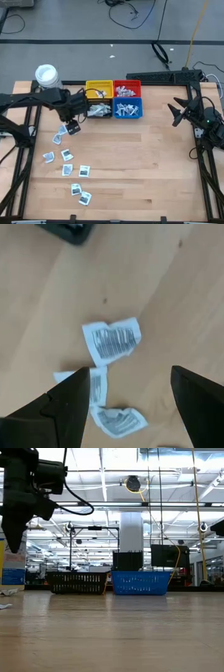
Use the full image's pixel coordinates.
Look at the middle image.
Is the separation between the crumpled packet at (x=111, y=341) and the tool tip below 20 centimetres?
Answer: Yep.
